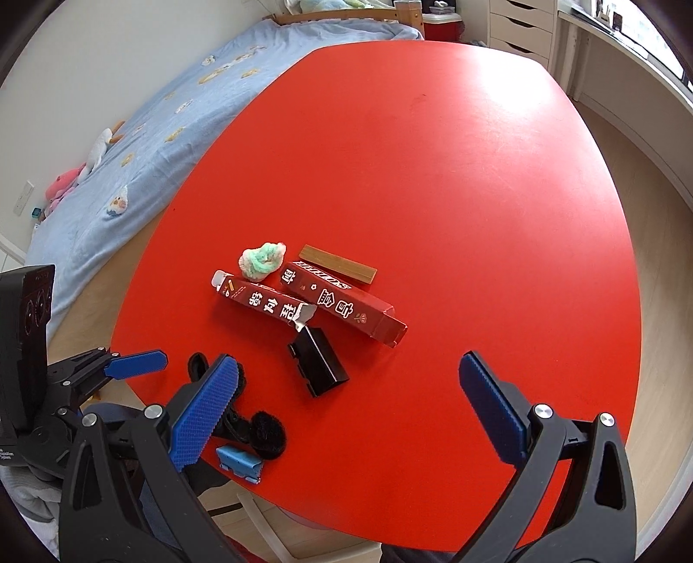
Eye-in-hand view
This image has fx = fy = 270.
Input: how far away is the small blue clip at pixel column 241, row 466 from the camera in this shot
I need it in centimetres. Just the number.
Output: 13.5
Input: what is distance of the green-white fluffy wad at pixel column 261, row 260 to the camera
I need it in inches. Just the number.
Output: 7.6
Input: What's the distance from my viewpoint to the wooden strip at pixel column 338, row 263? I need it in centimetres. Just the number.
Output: 18.9
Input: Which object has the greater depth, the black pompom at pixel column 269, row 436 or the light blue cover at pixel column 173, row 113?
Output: light blue cover
